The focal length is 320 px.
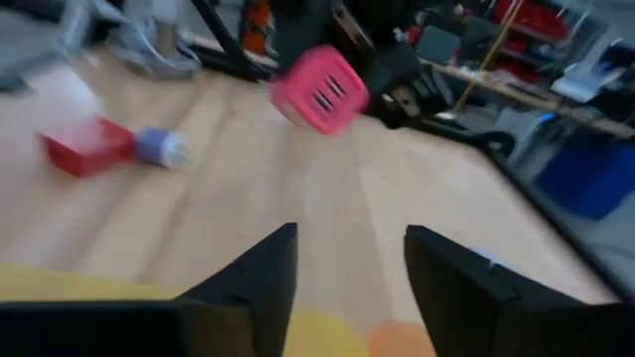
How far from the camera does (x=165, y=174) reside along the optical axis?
31.3 cm

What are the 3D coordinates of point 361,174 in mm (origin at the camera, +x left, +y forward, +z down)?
(-56, 432, -9)

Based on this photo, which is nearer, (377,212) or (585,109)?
(377,212)

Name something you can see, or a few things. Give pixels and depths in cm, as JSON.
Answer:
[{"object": "pink block", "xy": [319, 89], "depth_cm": 14.8}]

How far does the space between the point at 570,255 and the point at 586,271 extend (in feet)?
0.086

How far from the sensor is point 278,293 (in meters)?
0.076

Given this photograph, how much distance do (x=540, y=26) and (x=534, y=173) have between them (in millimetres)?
2375

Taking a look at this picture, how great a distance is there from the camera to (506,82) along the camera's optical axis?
2.376m

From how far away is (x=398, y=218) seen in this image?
373 mm

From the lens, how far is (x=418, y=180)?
0.466 m

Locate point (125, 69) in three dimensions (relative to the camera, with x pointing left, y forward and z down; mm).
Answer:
(286, 468, -163)

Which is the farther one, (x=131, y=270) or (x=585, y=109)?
(x=585, y=109)

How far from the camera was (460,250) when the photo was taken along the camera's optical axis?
0.268 ft

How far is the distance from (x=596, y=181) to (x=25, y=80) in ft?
11.041

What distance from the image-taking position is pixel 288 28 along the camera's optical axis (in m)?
0.162

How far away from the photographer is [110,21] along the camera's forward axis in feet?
1.584

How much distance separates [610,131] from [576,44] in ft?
8.009

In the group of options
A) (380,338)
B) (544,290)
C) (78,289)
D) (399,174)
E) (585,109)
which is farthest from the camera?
(585,109)
